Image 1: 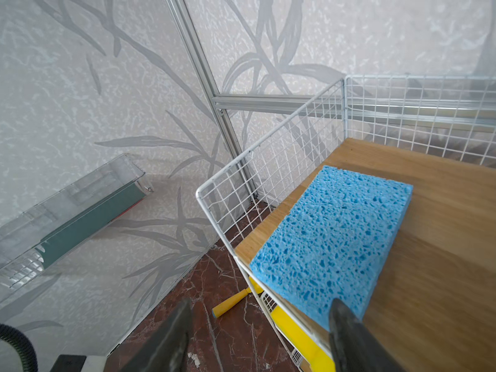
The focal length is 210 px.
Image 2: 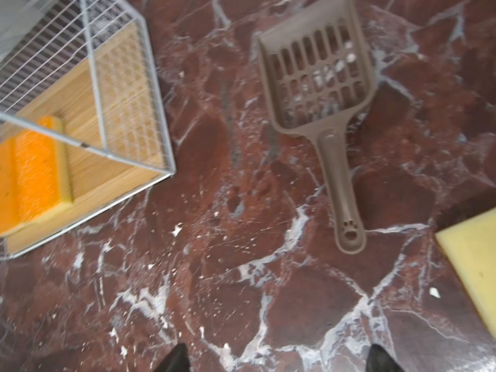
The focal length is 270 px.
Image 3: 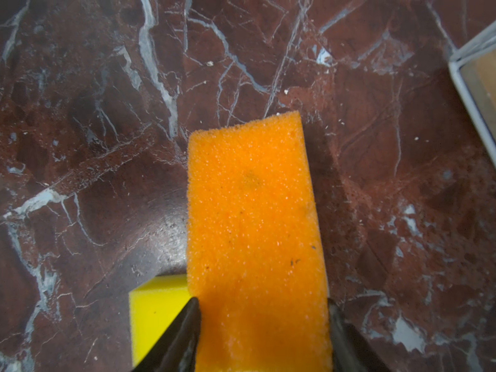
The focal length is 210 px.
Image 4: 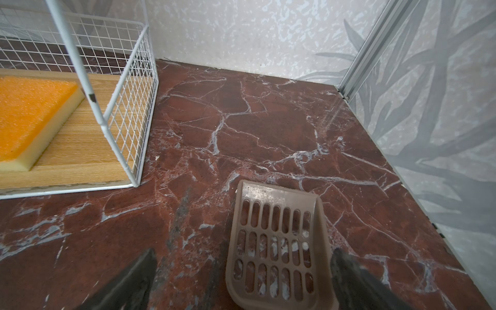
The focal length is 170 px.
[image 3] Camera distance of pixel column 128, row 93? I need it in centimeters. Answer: 16.2cm.
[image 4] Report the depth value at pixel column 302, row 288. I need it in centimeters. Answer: 14.9cm.
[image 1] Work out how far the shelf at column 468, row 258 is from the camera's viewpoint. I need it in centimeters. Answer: 12.7cm.
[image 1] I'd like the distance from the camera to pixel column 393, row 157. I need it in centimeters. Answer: 21.2cm.
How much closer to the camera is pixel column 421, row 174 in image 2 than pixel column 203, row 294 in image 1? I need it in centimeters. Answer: 44.9cm.
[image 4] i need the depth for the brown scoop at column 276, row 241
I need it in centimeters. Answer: 17.1cm.
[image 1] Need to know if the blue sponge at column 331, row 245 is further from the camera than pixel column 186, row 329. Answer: Yep.
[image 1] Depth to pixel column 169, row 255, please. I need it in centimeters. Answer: 73.6cm.
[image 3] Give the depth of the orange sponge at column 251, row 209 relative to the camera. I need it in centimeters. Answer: 10.4cm.
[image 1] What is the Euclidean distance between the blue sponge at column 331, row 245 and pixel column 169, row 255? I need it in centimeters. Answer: 70.2cm.
